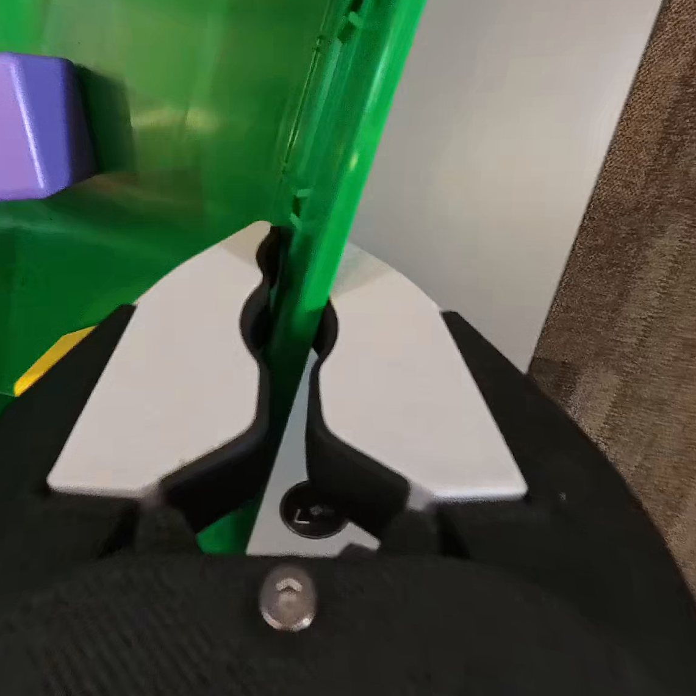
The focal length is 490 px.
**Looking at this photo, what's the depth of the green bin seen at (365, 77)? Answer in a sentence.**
I'd say 3.5 inches.

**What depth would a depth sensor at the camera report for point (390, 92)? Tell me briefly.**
3.4 inches.

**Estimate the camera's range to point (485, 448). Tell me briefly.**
About 3.0 inches.

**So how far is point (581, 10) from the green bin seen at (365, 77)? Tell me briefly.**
Close to 5.1 inches.

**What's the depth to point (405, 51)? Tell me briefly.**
Roughly 3.3 inches from the viewpoint.

